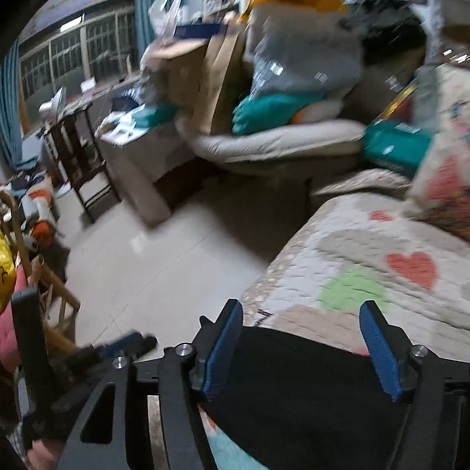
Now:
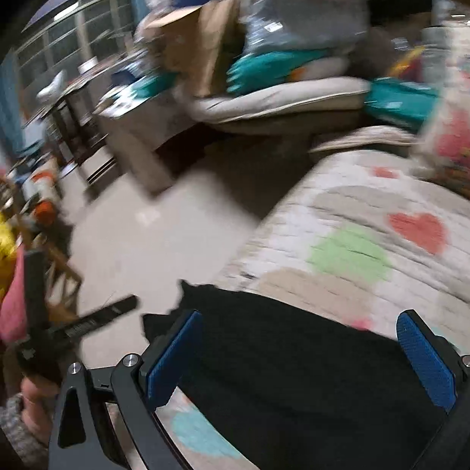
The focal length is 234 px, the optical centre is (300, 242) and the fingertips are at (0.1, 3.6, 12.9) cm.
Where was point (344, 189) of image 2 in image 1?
[346, 233]
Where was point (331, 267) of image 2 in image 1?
[338, 304]
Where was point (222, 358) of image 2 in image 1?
[245, 385]
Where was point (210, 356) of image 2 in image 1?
[233, 384]
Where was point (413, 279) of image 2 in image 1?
[409, 311]
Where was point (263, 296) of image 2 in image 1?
[278, 330]
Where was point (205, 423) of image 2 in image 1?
[231, 445]
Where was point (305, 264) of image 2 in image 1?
[315, 302]
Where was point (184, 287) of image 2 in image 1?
[202, 322]
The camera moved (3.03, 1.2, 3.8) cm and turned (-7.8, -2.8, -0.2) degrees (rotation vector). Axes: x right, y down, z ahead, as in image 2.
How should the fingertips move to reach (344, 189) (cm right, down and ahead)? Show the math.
Same point in image 1: (346, 233)
Lens distortion: too large to triangulate
Estimated depth ≈ 35.9 cm
Right of the camera ≈ 7.0 cm
Down from the camera ≈ -8.3 cm
From the fingertips = (right, down, depth) - fingertips = (7.0, -8.3, 35.9) - (0.1, 3.6, 12.9) = (6.9, -11.9, 23.0) cm
If I closed now, would that point be between the fingertips? no
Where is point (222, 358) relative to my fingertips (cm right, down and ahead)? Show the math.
Same point in image 1: (245, 385)
Lens distortion: noticeable, but triangulation still works here
Without the rotation = (245, 385) rotated by (7.8, 2.8, 0.2) degrees = (260, 343)
Parallax in x = 260 - 222 = 38 px
Pixels from centre = 260 - 300 = -40 px
Depth = (focal length · move right - pixels from centre · move ahead) / parallax = (234 · 3.03 - (-40) · 3.8) / 38 = (709.02 - (-152)) / 38 = 861.02 / 38 = 22.7 cm
Right of the camera ≈ -8.6 cm
Down from the camera ≈ 12.9 cm
From the fingertips = (right, down, depth) - fingertips = (-8.6, 12.9, 22.7) - (0.1, 3.6, 12.9) = (-8.7, 9.3, 9.8) cm
If I closed now, would that point be between the fingertips? no
